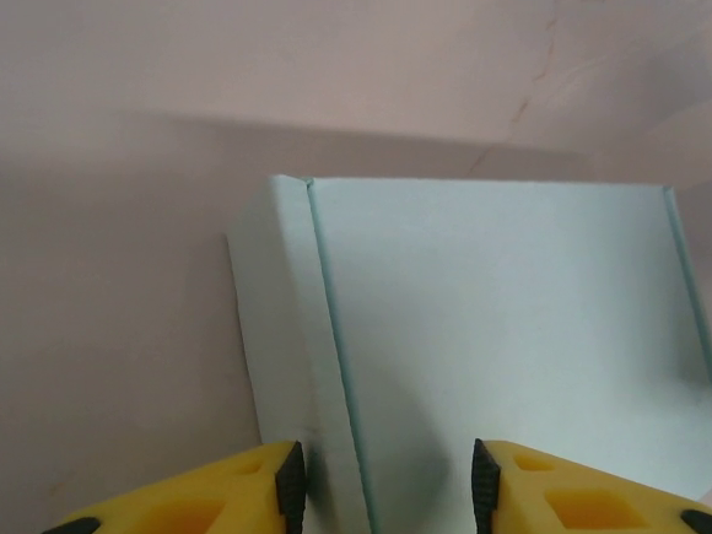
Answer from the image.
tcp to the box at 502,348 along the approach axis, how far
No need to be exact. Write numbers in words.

Twenty-nine millimetres

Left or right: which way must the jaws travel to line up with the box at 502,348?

Right

